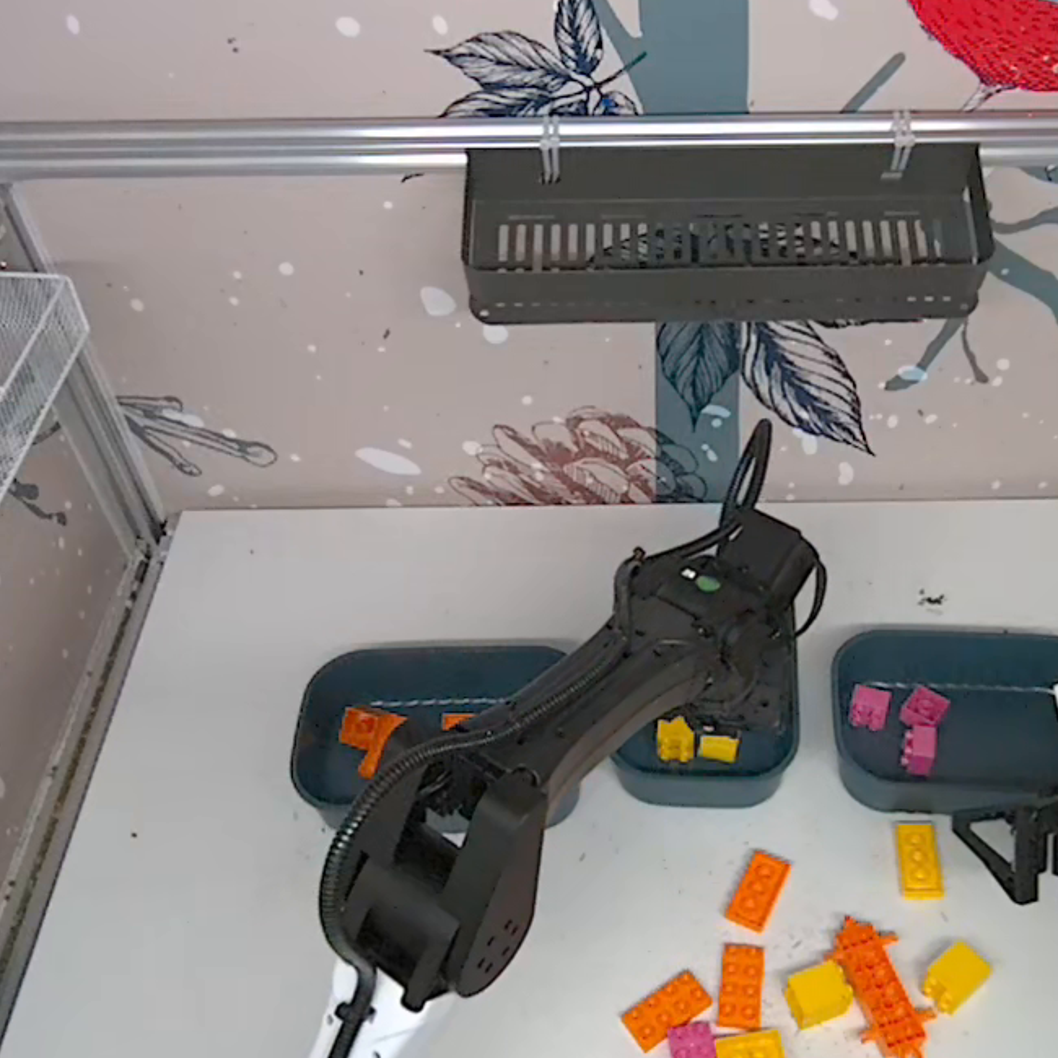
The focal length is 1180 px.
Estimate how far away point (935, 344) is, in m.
1.15
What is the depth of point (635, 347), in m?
1.15
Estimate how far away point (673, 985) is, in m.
0.91
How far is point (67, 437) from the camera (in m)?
1.16
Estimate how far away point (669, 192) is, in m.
0.95
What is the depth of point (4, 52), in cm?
93.3
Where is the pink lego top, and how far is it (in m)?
(925, 710), 1.061 m
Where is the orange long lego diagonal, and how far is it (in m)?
(681, 1000), 0.899 m
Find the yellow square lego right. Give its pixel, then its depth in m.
(953, 977), 0.897 m
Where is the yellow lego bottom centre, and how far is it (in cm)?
(756, 1057), 87.2 cm
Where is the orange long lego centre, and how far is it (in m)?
(744, 974), 0.910 m
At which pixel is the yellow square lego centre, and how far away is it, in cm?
(816, 996), 88.5 cm
